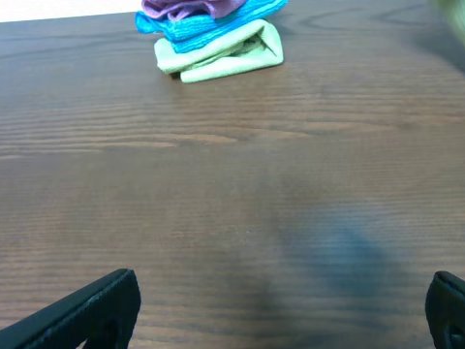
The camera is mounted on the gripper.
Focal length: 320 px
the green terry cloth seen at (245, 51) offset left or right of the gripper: left: 4.2 centimetres
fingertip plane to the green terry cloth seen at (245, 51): 34.9 centimetres
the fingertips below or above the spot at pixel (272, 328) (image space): above
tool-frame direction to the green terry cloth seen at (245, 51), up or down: up
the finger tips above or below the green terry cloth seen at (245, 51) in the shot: below
